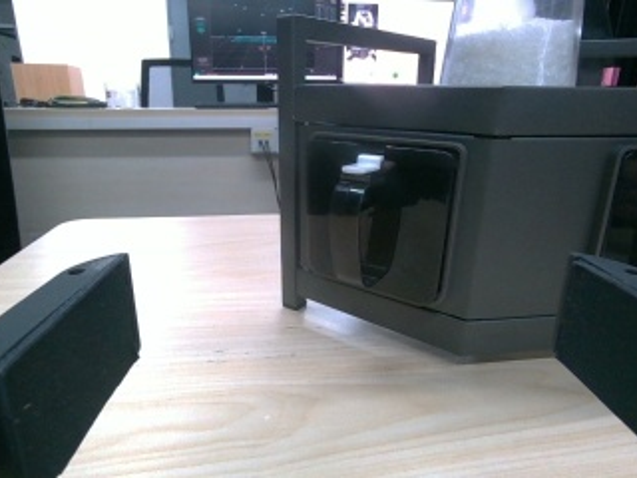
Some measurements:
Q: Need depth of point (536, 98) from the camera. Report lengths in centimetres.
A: about 21 centimetres
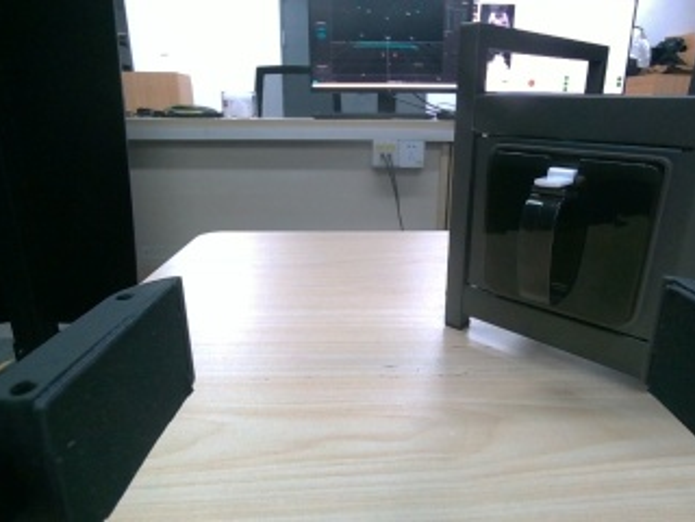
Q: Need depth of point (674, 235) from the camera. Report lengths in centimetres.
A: about 15 centimetres
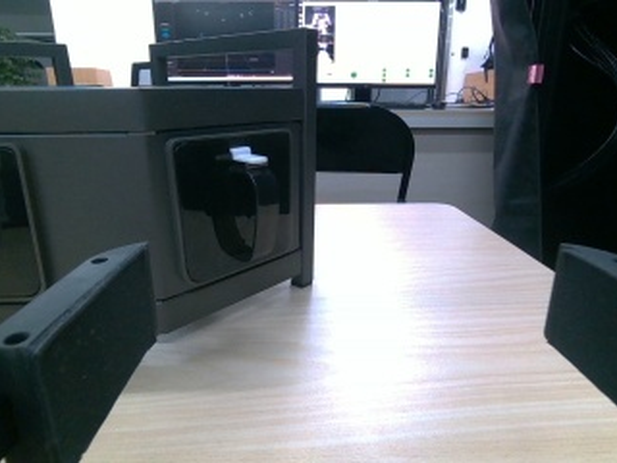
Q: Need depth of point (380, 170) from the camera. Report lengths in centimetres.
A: about 106 centimetres
